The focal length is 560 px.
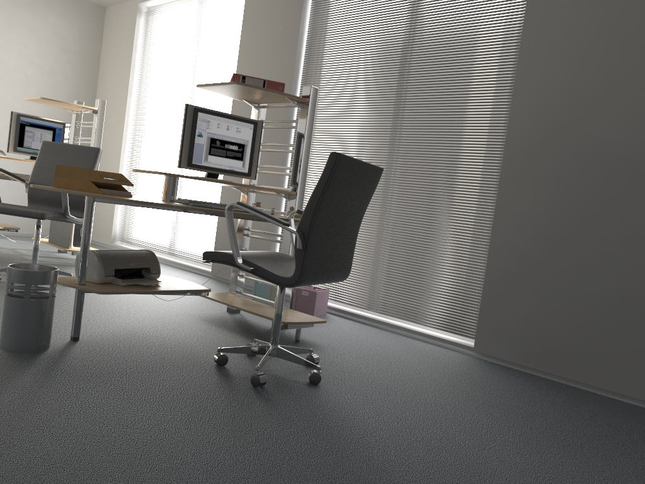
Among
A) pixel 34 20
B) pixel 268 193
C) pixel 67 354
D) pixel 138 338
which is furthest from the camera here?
pixel 34 20

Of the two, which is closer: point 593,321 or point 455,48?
point 593,321

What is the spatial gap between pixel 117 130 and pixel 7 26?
5.23 feet

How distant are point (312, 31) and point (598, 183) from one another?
2.76 metres

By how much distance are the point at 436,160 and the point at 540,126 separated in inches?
29.9

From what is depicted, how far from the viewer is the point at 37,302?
2473 millimetres

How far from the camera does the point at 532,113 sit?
11.3 feet

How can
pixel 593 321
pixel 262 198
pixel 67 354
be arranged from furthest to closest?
pixel 262 198 → pixel 593 321 → pixel 67 354

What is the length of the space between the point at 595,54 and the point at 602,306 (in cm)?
144

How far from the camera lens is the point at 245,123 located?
348 cm

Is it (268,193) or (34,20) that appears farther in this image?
(34,20)

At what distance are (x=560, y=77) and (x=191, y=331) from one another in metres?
2.65

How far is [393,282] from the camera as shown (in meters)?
4.14

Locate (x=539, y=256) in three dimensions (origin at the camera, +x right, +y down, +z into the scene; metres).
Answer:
(1.31, 0.09, 3.37)

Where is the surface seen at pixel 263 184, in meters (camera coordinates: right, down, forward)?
(-0.53, -0.52, 5.02)

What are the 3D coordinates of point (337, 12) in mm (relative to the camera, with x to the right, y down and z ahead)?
(128, -1900, 4623)

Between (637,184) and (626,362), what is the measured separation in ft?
3.17

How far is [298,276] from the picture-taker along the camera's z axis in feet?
7.77

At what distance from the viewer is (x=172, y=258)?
615 centimetres

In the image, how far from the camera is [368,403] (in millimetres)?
2414

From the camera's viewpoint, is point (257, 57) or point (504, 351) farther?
point (257, 57)

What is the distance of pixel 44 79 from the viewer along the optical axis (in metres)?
6.71

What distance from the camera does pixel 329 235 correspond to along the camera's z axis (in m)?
2.50
